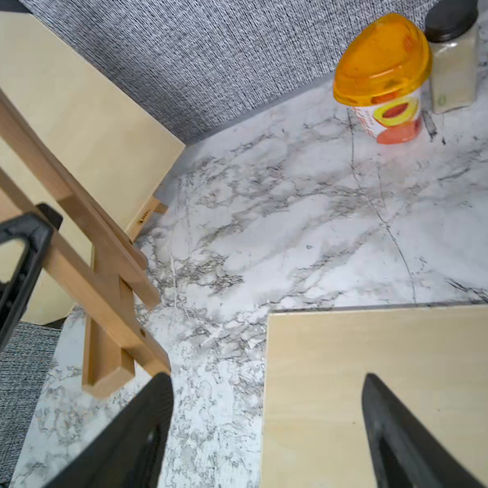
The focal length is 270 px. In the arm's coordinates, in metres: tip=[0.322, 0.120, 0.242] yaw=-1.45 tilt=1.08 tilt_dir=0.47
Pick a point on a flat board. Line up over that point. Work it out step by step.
Flat board: pixel (478, 381)
Where the gripper would land: (396, 400)
Gap right in the picture: about 0.069 m
Gap up in the picture: about 0.014 m
Picture right, in the arm's axes = (cos(yaw), sin(yaw)) = (cos(-1.45), sin(-1.45)) = (0.121, -0.993)
Picture up, in the arm's axes = (-sin(yaw), cos(yaw)) = (0.993, 0.121)
Move = gap right * picture right + gap up * picture up = 0.069 * (0.121, -0.993) + 0.014 * (0.993, 0.121) = (0.022, -0.067) m
Target = tip + move = (0.322, 0.120) + (0.022, -0.067) = (0.344, 0.053) m
Distance to move = sqrt(0.022^2 + (-0.067)^2) = 0.071 m
Already lined up (within 0.02 m)? 0.071 >= 0.02, so no
